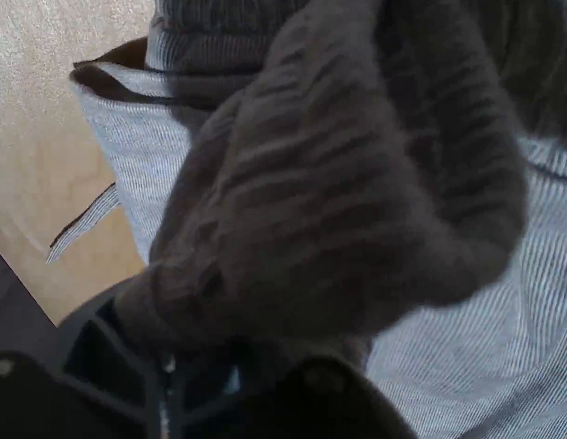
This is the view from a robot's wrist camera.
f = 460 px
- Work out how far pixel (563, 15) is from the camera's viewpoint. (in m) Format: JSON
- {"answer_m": 0.109}
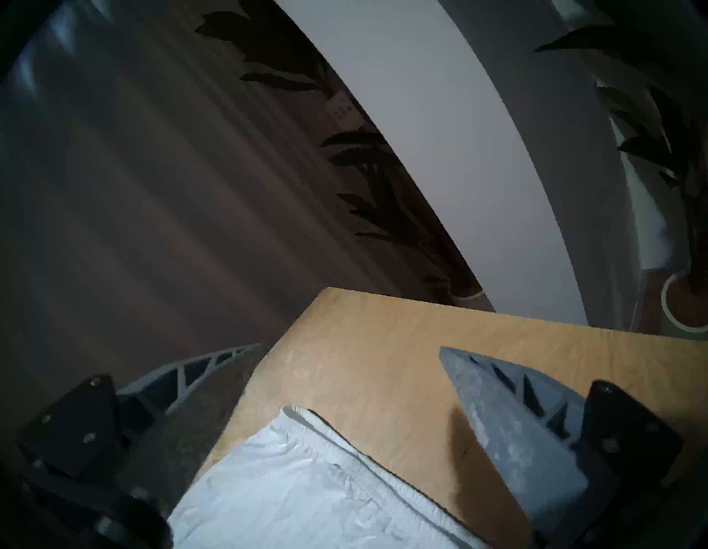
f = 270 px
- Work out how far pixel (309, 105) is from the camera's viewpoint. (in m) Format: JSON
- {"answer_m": 1.036}
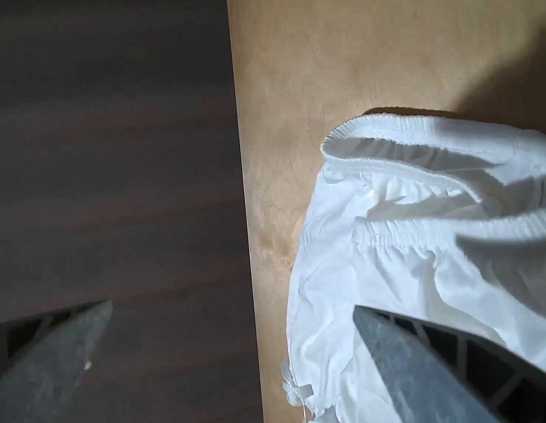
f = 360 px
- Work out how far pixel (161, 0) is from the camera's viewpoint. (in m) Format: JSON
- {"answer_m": 0.805}
